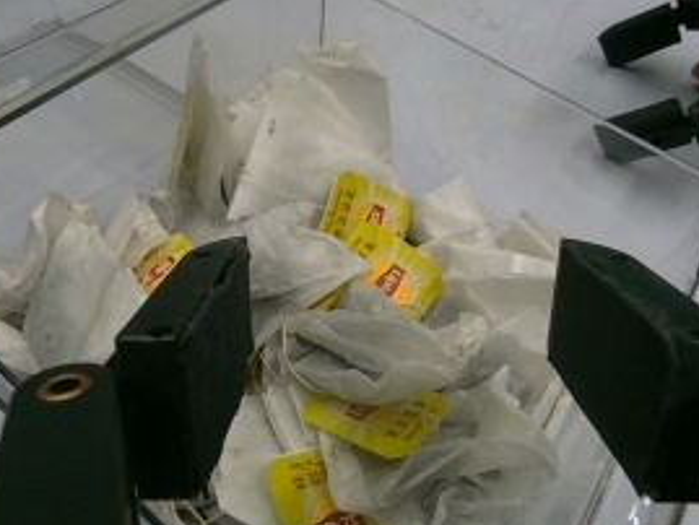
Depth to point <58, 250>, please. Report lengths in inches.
6.3 in
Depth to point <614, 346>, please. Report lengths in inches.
3.3 in
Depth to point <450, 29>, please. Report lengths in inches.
13.8 in
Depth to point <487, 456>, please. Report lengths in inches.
5.1 in
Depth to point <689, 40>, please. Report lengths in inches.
14.4 in
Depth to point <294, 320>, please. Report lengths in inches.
5.8 in
